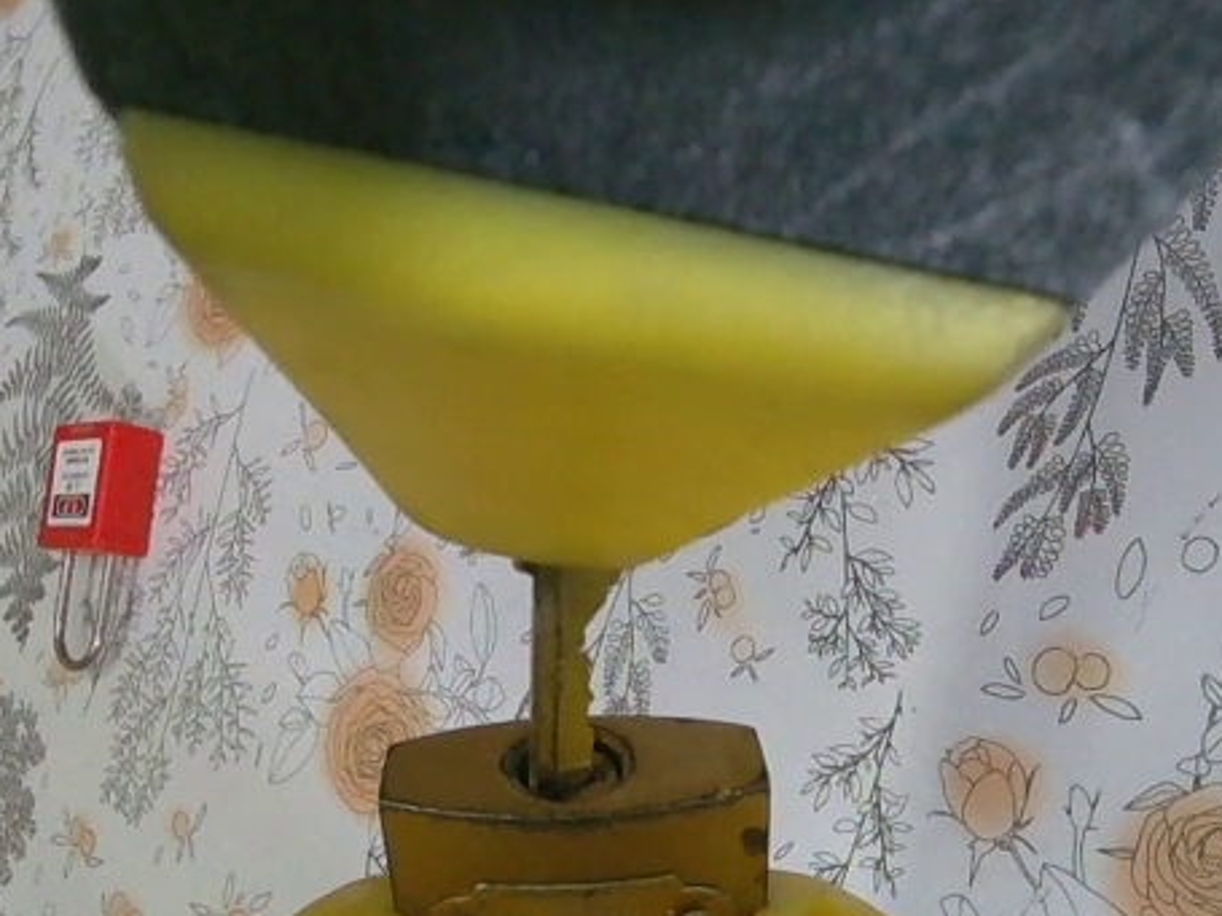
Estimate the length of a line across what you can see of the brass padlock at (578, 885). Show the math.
True size ≈ 2.9 cm
Endpoints: (393, 885), (764, 885)
Size in the image = 764 - 393 = 371 px
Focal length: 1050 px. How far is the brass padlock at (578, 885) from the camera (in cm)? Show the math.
Distance from the camera = focal length · true size / size in the image = 1050 · 2.9 / 371 = 8.2 cm
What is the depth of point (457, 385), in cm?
4.4
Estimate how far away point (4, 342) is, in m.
0.448
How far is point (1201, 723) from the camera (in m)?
0.183
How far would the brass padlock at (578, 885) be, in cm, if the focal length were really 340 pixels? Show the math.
Distance from the camera = focal length · true size / size in the image = 340 · 2.9 / 371 = 2.7 cm
